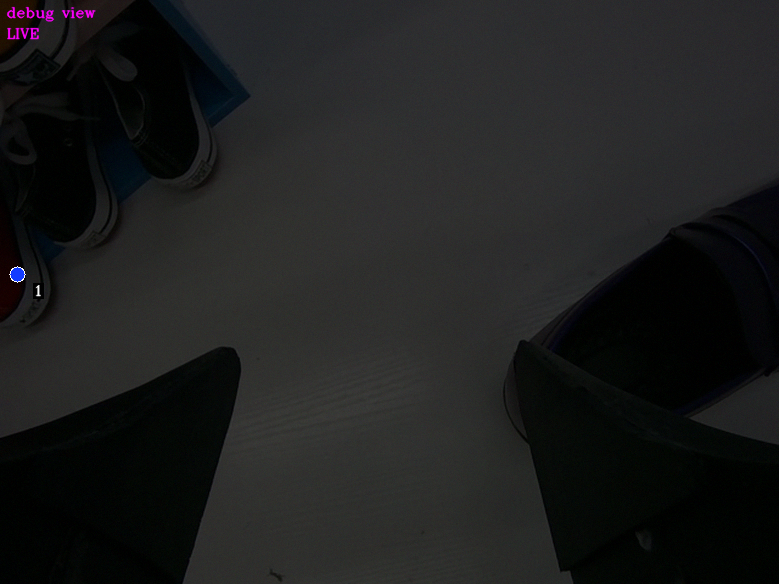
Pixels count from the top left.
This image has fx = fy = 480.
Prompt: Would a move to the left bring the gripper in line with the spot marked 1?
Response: yes

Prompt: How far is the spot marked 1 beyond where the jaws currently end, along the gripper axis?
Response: 20.7 centimetres

